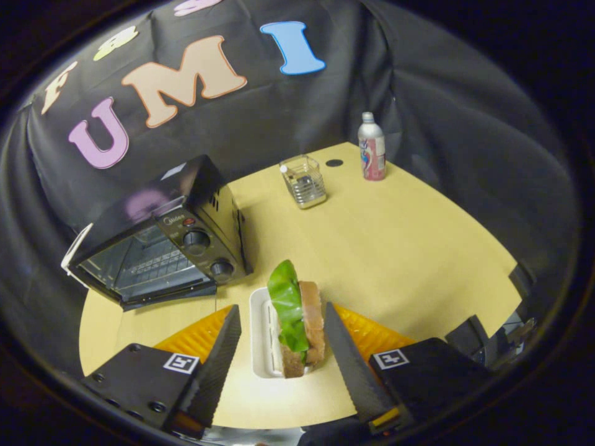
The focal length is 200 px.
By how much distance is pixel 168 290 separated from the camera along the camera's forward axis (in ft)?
0.996

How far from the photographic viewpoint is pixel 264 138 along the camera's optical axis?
2.124 ft

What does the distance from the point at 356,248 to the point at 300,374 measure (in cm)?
25.3

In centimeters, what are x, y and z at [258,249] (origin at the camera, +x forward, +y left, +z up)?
(38.8, 7.5, -5.9)

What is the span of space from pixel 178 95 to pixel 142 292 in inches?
25.81

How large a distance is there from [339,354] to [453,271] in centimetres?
26.8

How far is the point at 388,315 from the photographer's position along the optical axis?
0.224 m

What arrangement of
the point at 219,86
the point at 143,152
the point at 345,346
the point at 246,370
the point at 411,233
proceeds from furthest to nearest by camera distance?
the point at 143,152
the point at 219,86
the point at 411,233
the point at 246,370
the point at 345,346

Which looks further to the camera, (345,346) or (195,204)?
(195,204)

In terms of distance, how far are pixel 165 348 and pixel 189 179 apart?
26.3 centimetres

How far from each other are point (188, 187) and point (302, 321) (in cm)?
23.0

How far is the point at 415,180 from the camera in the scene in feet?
1.468

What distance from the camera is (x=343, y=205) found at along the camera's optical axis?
432mm

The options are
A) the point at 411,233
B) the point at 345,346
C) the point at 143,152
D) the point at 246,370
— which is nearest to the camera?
the point at 345,346

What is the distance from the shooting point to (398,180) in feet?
1.513

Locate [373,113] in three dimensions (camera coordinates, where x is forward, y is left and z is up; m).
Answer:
(0.672, -0.317, 0.516)

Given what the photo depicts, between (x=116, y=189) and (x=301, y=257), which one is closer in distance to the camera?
(x=301, y=257)

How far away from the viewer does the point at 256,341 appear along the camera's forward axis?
20.9 centimetres

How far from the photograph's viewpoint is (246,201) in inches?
21.41

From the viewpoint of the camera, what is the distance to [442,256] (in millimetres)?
270

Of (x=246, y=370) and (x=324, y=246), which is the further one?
(x=324, y=246)

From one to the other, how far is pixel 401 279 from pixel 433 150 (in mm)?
717

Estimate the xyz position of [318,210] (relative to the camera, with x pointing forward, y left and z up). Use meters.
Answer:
(0.441, -0.047, 0.032)
